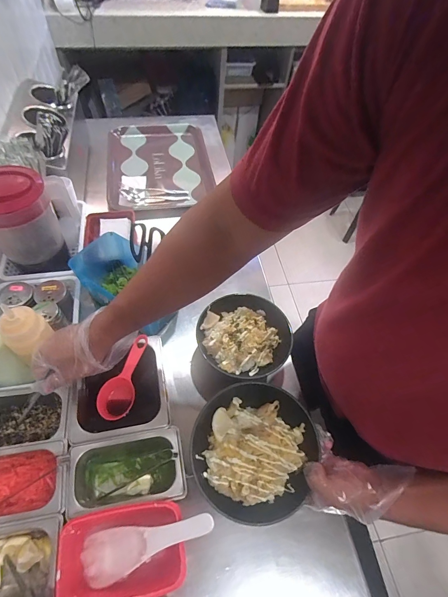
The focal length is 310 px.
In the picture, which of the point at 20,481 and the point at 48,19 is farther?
the point at 48,19

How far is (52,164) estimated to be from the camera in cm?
75.0

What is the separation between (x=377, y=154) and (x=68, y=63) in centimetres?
171.5

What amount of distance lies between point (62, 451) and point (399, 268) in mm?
516

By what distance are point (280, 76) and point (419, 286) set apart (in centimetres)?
191.9

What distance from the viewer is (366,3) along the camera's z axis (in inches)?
8.11

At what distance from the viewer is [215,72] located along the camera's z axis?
5.324ft

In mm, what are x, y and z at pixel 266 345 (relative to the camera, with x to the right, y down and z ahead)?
(80, 96, 608)

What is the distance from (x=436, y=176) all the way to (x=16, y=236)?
0.64 m

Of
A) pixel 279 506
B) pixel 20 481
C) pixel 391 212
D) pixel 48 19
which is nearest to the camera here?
pixel 391 212

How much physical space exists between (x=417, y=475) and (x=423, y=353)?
0.741ft

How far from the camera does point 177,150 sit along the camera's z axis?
1057mm

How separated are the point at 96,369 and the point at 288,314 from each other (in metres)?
1.42

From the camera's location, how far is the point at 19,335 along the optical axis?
0.46m

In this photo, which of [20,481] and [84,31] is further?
[84,31]

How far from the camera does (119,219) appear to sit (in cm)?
82.7

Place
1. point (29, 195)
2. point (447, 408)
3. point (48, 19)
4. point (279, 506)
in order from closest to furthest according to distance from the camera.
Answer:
point (447, 408), point (279, 506), point (29, 195), point (48, 19)

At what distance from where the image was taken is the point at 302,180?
11.39 inches

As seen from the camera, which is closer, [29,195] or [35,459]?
[35,459]

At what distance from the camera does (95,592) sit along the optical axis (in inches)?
15.32

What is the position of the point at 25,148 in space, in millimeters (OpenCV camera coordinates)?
(-410, -303, 651)

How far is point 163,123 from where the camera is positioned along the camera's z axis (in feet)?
3.76

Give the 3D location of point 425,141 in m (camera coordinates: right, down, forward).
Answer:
(0.128, -0.098, 0.212)
